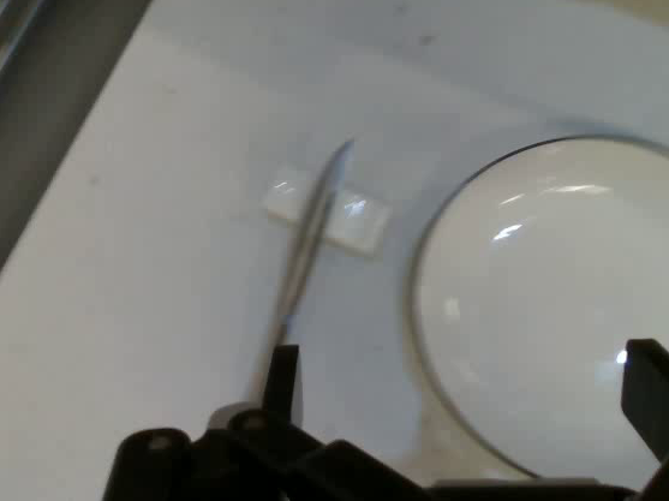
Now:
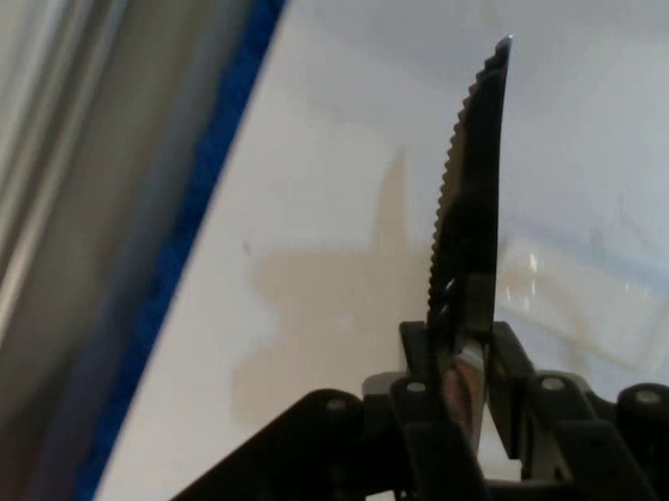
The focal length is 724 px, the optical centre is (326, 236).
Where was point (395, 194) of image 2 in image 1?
[209, 143]
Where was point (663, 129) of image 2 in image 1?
[388, 103]
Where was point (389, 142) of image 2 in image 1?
[207, 107]
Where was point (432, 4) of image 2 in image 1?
[244, 18]
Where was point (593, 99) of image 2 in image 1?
[345, 82]
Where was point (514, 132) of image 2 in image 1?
[293, 103]
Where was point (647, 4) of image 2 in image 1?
[381, 24]
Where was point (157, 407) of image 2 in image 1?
[5, 305]
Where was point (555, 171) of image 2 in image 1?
[318, 129]
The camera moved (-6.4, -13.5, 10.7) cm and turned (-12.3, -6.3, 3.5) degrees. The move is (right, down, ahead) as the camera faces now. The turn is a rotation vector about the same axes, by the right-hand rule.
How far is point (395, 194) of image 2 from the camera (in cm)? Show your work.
In image 1: (209, 143)
Lens distortion: small
Corrected for the turn = (209, 143) rotated by (12.3, 6.3, -3.5) degrees = (275, -15)
Shift in y = -15 − 194 = -209 px
Pixels from centre = -15 − 236 = -251 px
Depth = (focal length × move down − pixels from centre × move ahead) ÷ shift = (724 × (-13.5) − (-251) × 10.7) ÷ (-209) = (-9774 − (-2685.7)) ÷ (-209) = -7088.3 ÷ (-209) = 33.9 cm
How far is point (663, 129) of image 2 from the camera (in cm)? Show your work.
In image 1: (388, 103)
Lens distortion: small
Corrected for the turn = (388, 103) rotated by (12.3, 6.3, -3.5) degrees = (463, -77)
Shift in y = -77 − 129 = -206 px
Pixels from centre = -77 − 236 = -313 px
Depth = (focal length × move down − pixels from centre × move ahead) ÷ shift = (724 × (-13.5) − (-313) × 10.7) ÷ (-206) = (-9774 − (-3349.1)) ÷ (-206) = -6424.9 ÷ (-206) = 31.2 cm
